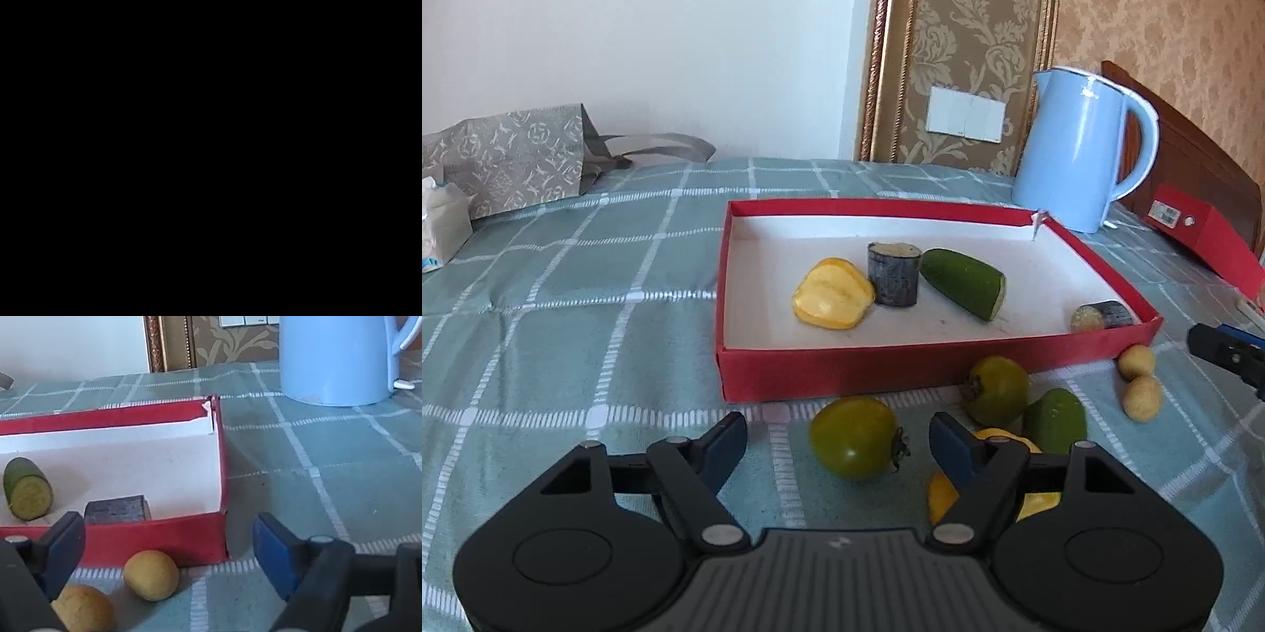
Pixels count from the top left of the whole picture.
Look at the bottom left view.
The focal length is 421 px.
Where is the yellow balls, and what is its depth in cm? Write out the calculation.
Pixel: (151, 575)
Edge pixels: (130, 556), (174, 593)
Span in pixels = sqrt((174 - 130)^2 + (593 - 556)^2) = 57 px
Real span ≈ 2.9 cm
Depth = focal length * real span / span in pixels = 421 * 2.9 / 57 = 21.4 cm
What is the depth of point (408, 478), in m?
0.285
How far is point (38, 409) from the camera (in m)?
0.569
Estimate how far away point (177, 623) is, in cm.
19.0
